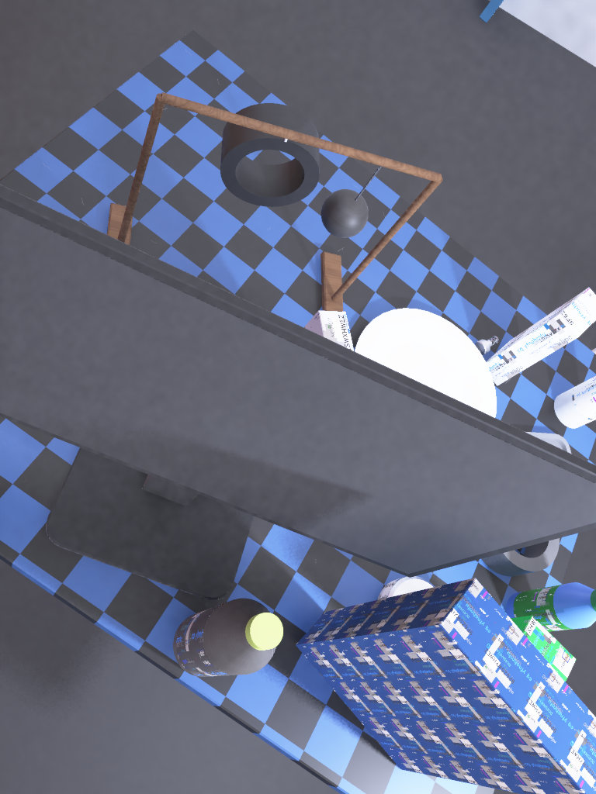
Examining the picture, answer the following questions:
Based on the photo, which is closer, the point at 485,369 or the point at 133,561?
the point at 133,561

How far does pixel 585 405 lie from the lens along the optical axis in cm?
104.3

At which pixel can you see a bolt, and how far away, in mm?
(486, 344), 1061 mm

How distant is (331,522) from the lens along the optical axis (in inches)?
26.92

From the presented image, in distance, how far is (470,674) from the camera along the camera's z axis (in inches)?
21.65

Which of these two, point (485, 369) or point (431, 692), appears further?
point (485, 369)

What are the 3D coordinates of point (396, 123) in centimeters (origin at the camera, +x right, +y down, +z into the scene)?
(35.6, -99.3, 247.4)

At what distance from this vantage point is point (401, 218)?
0.820m

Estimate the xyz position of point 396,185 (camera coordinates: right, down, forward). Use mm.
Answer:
(342, -731, 2356)

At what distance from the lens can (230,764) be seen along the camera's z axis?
1.486m

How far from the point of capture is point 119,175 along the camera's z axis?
0.944m

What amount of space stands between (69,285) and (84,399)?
17.0cm

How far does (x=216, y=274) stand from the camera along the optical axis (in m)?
0.945

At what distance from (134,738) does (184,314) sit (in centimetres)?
130.0

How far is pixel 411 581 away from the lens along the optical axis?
2.778 ft

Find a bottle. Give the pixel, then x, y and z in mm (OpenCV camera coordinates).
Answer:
[227,639], at (-62, 216, 606)

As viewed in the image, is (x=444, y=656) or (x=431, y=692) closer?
(x=444, y=656)

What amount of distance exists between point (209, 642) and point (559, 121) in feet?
9.536

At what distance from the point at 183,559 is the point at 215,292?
0.455 metres
